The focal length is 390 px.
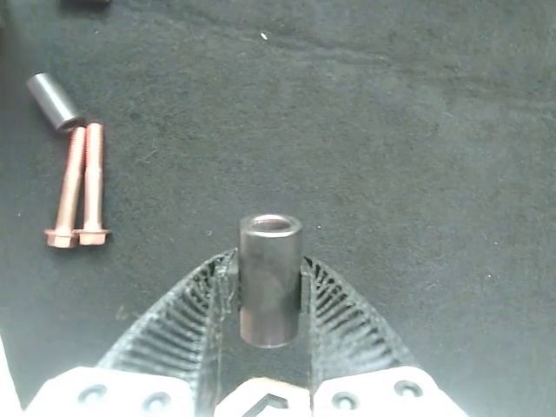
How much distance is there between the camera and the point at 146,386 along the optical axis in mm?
74

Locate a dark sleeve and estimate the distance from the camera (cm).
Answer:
[270,280], 12.0 cm

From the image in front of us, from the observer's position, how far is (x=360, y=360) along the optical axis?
0.283 feet

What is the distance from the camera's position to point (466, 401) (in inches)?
9.51

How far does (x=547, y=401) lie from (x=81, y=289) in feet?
0.989

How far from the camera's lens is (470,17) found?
0.243 m

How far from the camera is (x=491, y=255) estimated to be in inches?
9.56

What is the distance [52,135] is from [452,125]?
0.827 ft

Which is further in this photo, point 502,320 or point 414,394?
point 502,320

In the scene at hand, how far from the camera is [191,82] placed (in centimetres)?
25.9

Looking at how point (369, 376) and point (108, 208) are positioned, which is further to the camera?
point (108, 208)

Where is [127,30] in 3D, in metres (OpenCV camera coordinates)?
(-0.095, -0.111, 0.255)

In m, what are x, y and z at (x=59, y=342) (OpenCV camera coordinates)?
(-0.141, 0.092, 0.259)

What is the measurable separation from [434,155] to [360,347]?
0.186m

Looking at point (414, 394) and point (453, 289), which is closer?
point (414, 394)

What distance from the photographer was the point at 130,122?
26.1 centimetres

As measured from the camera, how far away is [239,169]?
25.5 cm

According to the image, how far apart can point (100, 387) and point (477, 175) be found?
238 mm
